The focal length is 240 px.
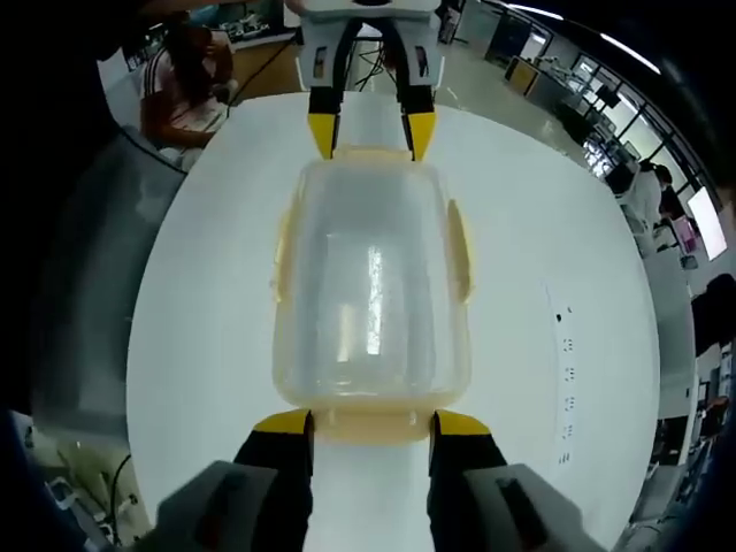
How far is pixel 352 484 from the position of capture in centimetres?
18.2

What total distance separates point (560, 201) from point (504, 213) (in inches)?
8.05

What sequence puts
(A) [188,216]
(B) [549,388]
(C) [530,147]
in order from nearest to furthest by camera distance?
1. (B) [549,388]
2. (A) [188,216]
3. (C) [530,147]

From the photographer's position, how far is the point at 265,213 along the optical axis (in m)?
0.271

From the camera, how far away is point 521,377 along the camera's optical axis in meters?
0.232

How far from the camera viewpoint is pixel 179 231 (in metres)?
0.253

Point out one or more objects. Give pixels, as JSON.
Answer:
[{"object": "table", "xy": [92, 299]}, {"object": "container", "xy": [370, 282]}]

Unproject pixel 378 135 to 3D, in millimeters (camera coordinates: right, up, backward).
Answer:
(17, 265, -340)

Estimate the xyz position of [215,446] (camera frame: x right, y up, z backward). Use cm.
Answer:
(-16.0, -16.0, -17.7)

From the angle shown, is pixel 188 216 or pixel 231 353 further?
pixel 188 216

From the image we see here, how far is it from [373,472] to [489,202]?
379 millimetres

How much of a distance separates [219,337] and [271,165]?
25.2 cm

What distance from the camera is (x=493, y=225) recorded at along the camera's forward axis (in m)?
0.300

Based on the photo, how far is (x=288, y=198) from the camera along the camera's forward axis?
281 millimetres

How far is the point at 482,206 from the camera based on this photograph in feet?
1.017

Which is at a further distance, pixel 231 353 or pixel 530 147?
pixel 530 147

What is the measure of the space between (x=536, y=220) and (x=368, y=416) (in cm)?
39.6

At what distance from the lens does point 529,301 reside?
266 millimetres
